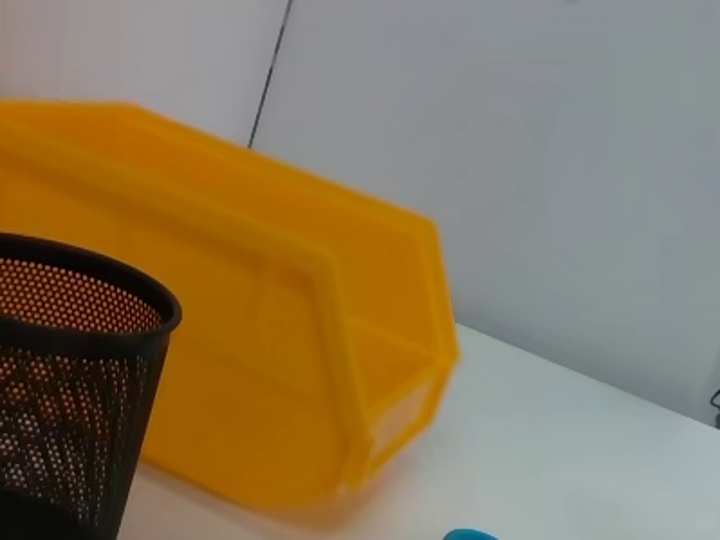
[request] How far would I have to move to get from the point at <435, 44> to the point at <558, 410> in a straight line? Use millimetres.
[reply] 298 millimetres
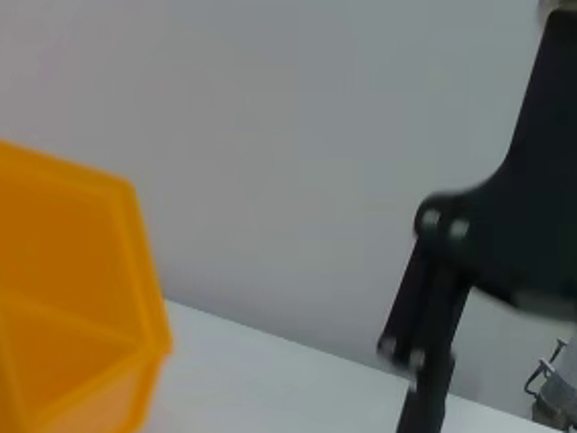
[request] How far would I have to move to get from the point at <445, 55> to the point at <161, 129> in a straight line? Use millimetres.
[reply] 192 millimetres
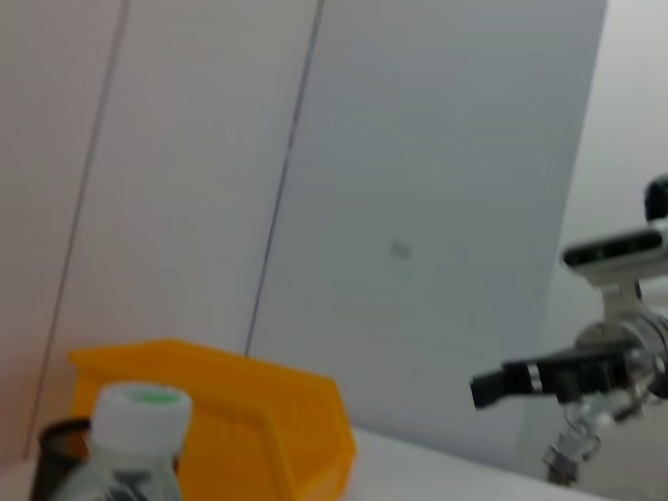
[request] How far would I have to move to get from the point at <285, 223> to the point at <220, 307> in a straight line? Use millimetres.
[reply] 166 millimetres
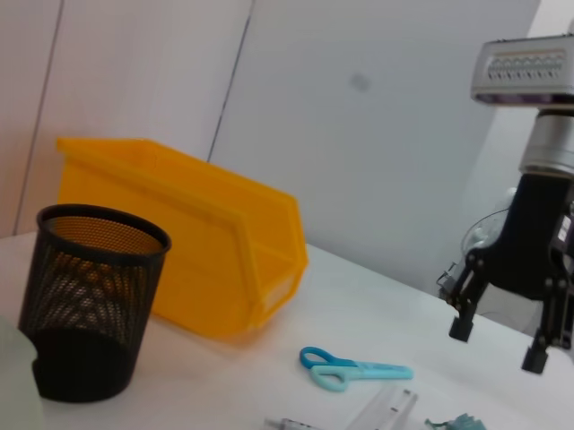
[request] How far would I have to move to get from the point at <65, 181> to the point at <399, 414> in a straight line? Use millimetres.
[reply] 338 millimetres
